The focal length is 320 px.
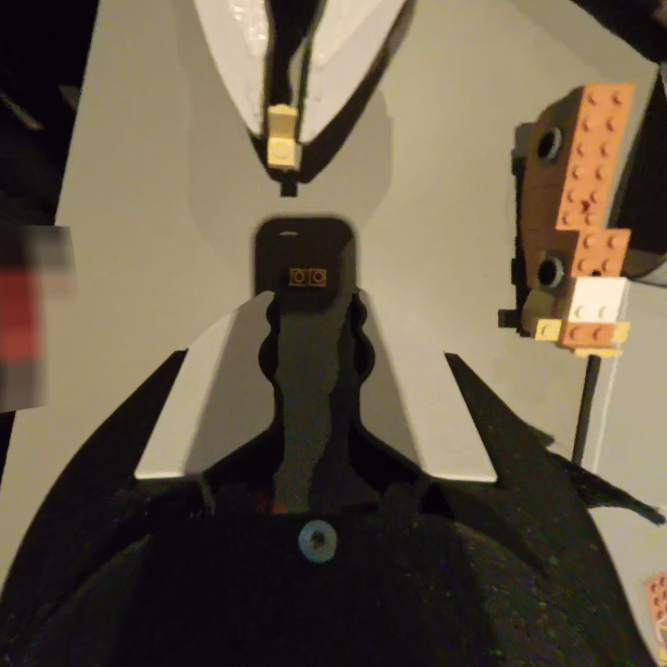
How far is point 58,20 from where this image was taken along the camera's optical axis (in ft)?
0.57

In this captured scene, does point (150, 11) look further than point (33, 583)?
Yes

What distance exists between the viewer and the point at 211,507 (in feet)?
0.22

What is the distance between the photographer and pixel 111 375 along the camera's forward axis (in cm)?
14.7

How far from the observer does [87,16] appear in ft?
0.58

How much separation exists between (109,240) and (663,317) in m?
0.25

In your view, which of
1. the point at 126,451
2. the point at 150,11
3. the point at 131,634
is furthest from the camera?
the point at 150,11

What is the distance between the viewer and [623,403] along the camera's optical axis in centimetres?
14.5

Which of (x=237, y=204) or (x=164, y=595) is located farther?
(x=237, y=204)

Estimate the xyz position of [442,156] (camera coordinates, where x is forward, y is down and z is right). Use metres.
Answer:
(0.149, -0.083, 0.050)

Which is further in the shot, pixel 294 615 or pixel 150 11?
pixel 150 11

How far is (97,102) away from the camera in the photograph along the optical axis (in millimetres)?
148

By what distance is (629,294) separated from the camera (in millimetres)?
144

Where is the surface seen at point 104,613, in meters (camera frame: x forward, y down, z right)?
(0.043, 0.036, -0.030)

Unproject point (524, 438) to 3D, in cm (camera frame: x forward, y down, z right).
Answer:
(7.4, 2.2, 4.1)

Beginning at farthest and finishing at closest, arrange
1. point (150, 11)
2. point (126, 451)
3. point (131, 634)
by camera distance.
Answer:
point (150, 11)
point (126, 451)
point (131, 634)

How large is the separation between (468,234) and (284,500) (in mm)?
146

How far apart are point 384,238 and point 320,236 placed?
0.03 m

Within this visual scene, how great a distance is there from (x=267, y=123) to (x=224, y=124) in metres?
0.08

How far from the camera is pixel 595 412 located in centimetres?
14.4

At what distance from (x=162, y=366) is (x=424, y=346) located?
0.07 m

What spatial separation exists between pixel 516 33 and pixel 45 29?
259mm

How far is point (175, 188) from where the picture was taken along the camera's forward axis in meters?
0.15
